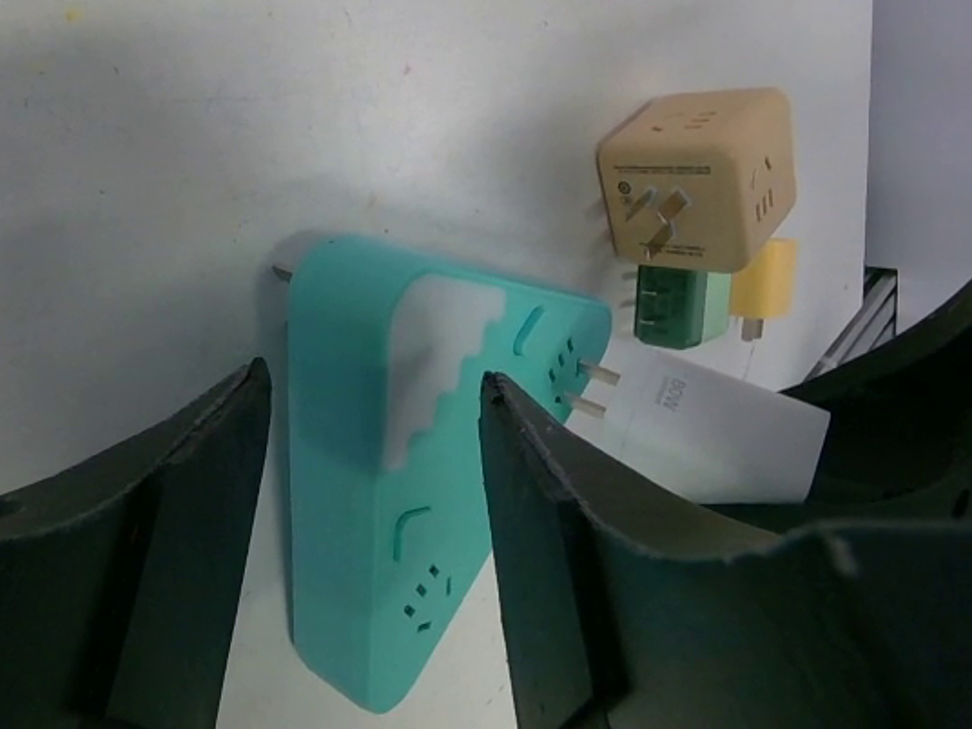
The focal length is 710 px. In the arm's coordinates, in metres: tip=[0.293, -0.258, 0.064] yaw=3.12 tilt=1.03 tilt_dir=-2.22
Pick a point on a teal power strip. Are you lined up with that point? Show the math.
Teal power strip: pixel (398, 330)
Going straight down, the gripper lands at: (320, 370)
Error right in the picture: about 0.011 m
Error up in the picture: about 0.010 m
Picture right, in the arm's axes = (cos(yaw), sin(yaw)) = (cos(3.12), sin(3.12)) = (-1.000, 0.022)
Picture up, in the arm's axes = (-sin(yaw), cos(yaw)) = (-0.022, -1.000)
Move = error right * picture right + error up * picture up = 0.011 * (-1.000, 0.022) + 0.010 * (-0.022, -1.000) = (-0.011, -0.010) m
Target = tip + move = (0.293, -0.258) + (-0.011, -0.010) = (0.282, -0.268) m
Distance to move = sqrt((-0.011)^2 + (-0.010)^2) = 0.015 m
Lined up (within 0.02 m)? 0.015 < 0.02, so yes
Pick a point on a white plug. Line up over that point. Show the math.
White plug: pixel (713, 436)
Going straight down, the gripper lands at: (320, 370)
Error right in the picture: about 0.096 m
Error up in the picture: about -0.024 m
Picture right, in the arm's axes = (cos(yaw), sin(yaw)) = (cos(3.12), sin(3.12)) = (-1.000, 0.022)
Picture up, in the arm's axes = (-sin(yaw), cos(yaw)) = (-0.022, -1.000)
Move = error right * picture right + error up * picture up = 0.096 * (-1.000, 0.022) + (-0.024) * (-0.022, -1.000) = (-0.095, 0.026) m
Target = tip + move = (0.293, -0.258) + (-0.095, 0.026) = (0.198, -0.232) m
Distance to move = sqrt((-0.095)^2 + 0.026^2) = 0.098 m
Lined up before moving (within 0.02 m)? 0.098 >= 0.02, so no
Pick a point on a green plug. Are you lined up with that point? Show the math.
Green plug: pixel (680, 305)
Going straight down, the gripper lands at: (320, 370)
Error right in the picture: about 0.207 m
Error up in the picture: about -0.002 m
Picture right, in the arm's axes = (cos(yaw), sin(yaw)) = (cos(3.12), sin(3.12)) = (-1.000, 0.022)
Picture up, in the arm's axes = (-sin(yaw), cos(yaw)) = (-0.022, -1.000)
Move = error right * picture right + error up * picture up = 0.207 * (-1.000, 0.022) + (-0.002) * (-0.022, -1.000) = (-0.207, 0.007) m
Target = tip + move = (0.293, -0.258) + (-0.207, 0.007) = (0.086, -0.251) m
Distance to move = sqrt((-0.207)^2 + 0.007^2) = 0.207 m
Lined up (within 0.02 m)? 0.207 >= 0.02, so no
